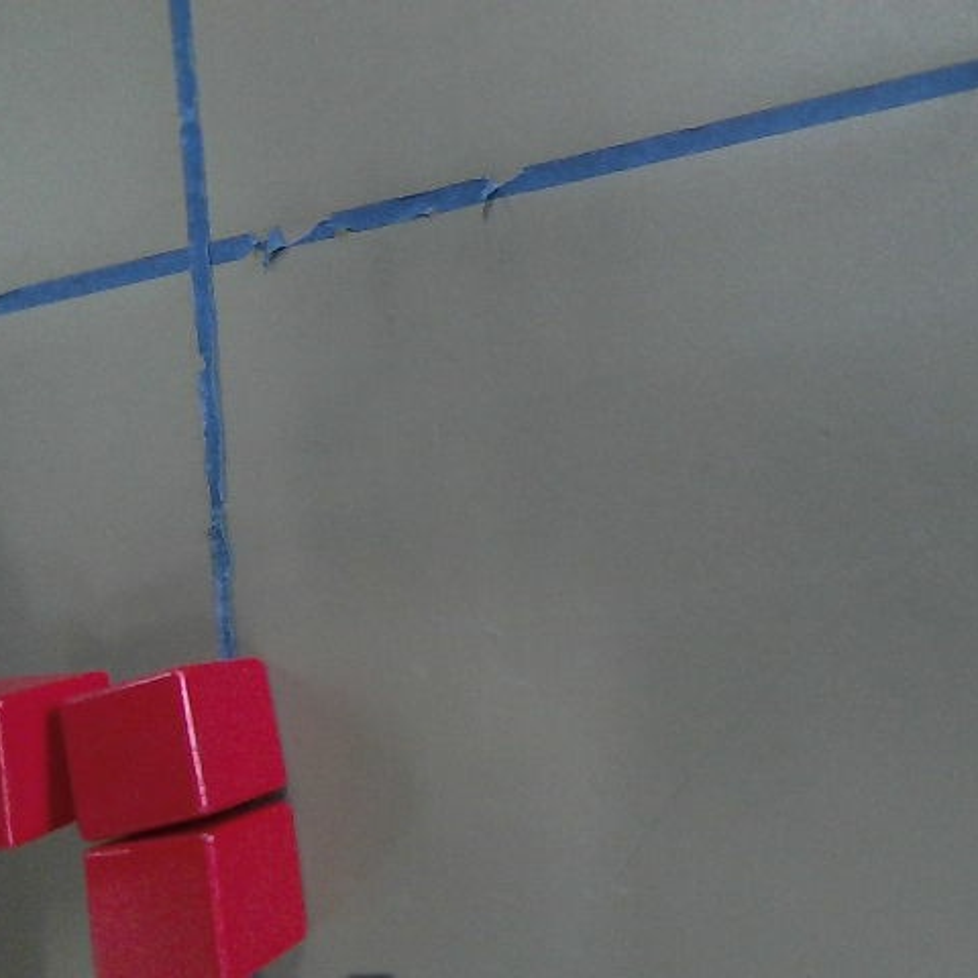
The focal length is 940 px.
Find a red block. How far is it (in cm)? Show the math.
Pixel: (172, 748)
Endpoints: (156, 674), (187, 820)
Apparent span = √((187 − 156)² + (820 − 674)²) = 149 px
Actual span ≈ 4.9 cm
Depth = focal length × actual span / apparent span = 940 × 4.9 / 149 = 30.9 cm
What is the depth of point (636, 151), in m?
0.347
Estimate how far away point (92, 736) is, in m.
0.319
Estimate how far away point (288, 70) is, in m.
0.386
